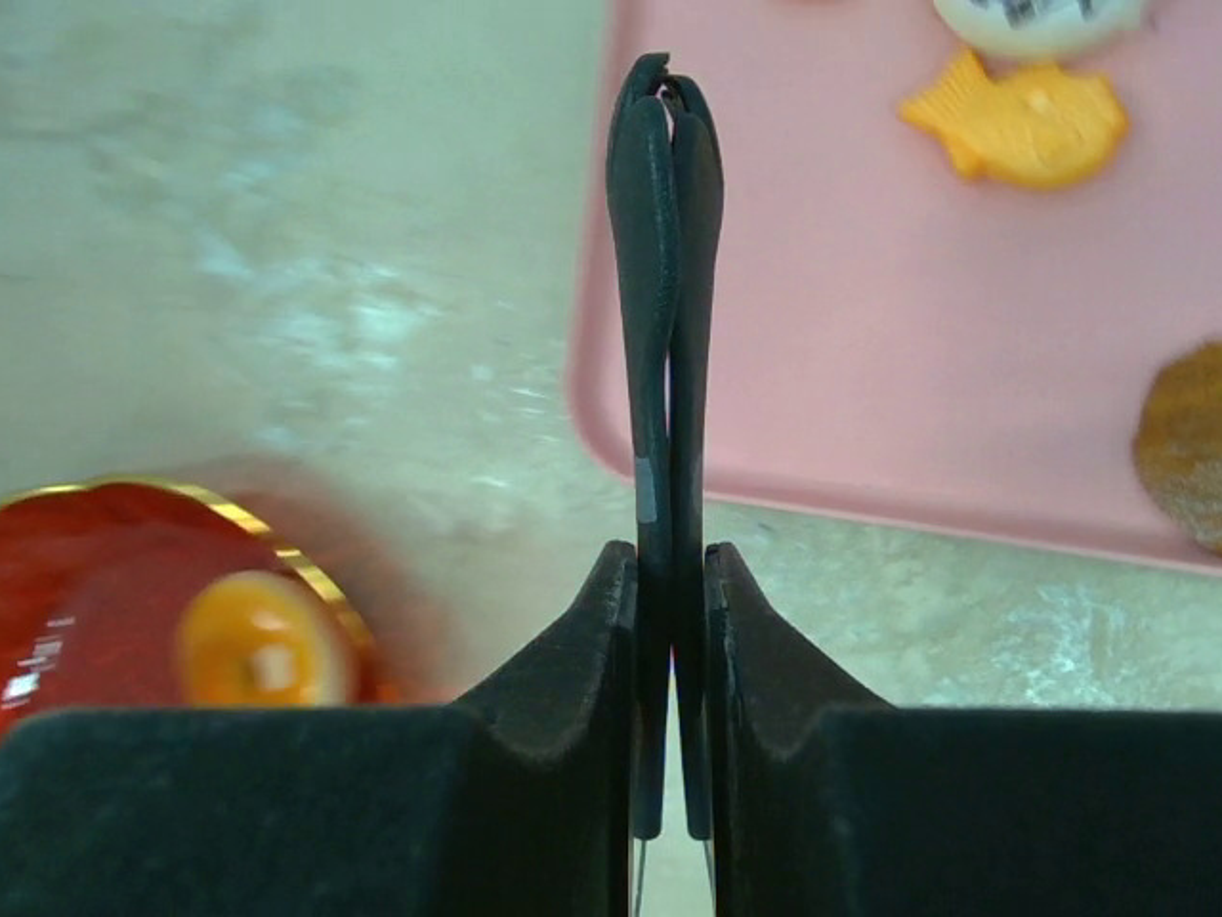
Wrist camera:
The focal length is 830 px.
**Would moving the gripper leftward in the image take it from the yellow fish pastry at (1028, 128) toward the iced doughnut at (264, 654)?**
Yes

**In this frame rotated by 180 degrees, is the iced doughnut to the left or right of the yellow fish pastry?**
Right

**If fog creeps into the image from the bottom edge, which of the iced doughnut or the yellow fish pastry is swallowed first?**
The iced doughnut

